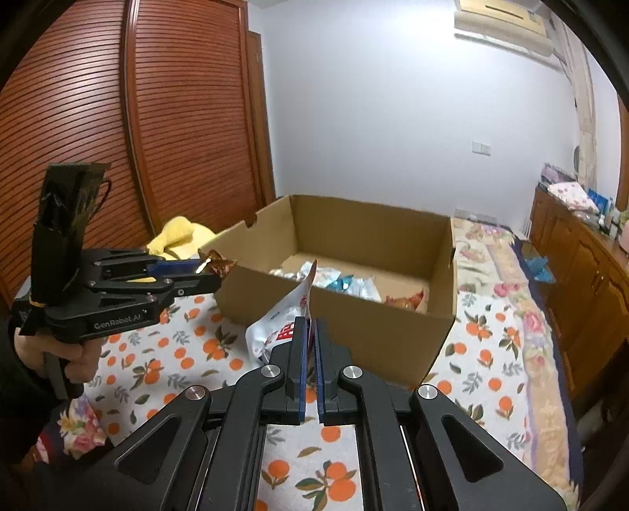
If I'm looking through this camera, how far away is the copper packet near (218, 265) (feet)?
0.7 ft
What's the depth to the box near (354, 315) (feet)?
0.7 ft
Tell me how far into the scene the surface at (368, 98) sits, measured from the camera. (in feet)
5.3 ft
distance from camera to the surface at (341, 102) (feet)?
5.7 ft
